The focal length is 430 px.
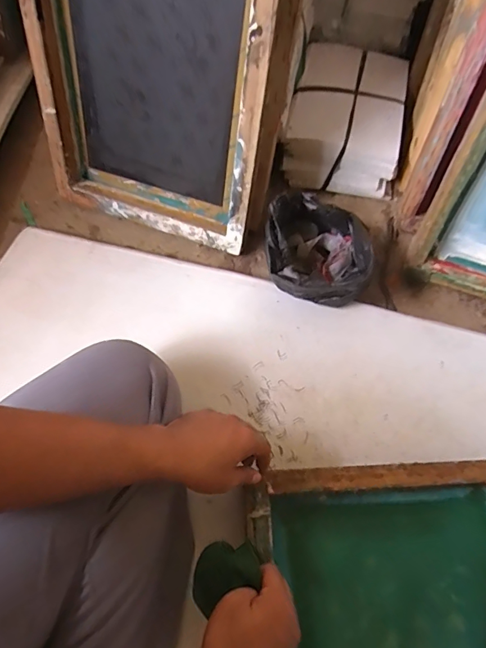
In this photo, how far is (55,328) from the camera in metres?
0.643

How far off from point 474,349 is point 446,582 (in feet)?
1.022

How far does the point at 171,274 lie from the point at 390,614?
54.2cm

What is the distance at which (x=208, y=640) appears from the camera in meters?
0.368

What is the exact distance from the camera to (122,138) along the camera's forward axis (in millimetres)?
716

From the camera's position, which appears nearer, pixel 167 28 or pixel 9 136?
pixel 167 28

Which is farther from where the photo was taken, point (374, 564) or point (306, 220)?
point (306, 220)

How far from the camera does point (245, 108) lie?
56.1 cm

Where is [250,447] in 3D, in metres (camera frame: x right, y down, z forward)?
(0.008, 0.133, 0.465)

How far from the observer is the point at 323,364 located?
619mm

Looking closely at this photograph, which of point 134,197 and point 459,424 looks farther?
point 134,197

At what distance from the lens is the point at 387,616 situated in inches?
19.58

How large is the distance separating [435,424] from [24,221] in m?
0.741

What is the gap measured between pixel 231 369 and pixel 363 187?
1.339 ft

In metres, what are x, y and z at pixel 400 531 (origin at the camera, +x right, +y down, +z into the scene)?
(0.196, 0.259, 0.538)

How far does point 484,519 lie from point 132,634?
431 millimetres

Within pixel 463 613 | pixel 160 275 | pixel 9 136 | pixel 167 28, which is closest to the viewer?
pixel 463 613

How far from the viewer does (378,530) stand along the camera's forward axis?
0.539 meters

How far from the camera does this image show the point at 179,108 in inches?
25.16

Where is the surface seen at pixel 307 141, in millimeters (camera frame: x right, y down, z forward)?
(109, -310, 730)

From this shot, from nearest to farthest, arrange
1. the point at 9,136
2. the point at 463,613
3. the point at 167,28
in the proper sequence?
the point at 463,613, the point at 167,28, the point at 9,136

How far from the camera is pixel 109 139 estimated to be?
28.10 inches

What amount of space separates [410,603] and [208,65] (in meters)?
0.713
